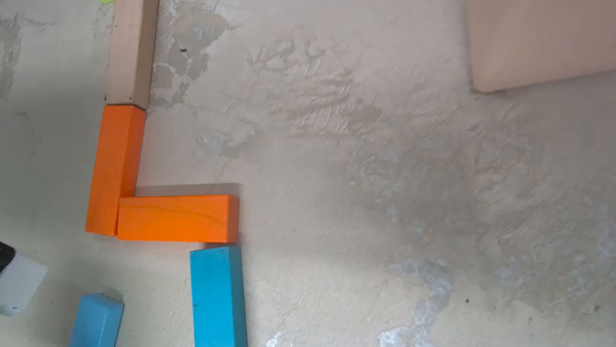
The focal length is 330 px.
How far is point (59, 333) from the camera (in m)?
0.27
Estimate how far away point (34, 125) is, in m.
0.30
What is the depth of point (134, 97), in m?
0.24
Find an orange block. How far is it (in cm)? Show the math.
Position in the image: (124, 118)
Opposite edges: (106, 234), (126, 105)
Size in pixels = √((126 - 106)² + (234 - 105)²) = 131 px
Real size ≈ 9.0 cm
Depth = focal length × real size / size in pixels = 330 × 9.0 / 131 = 22.7 cm
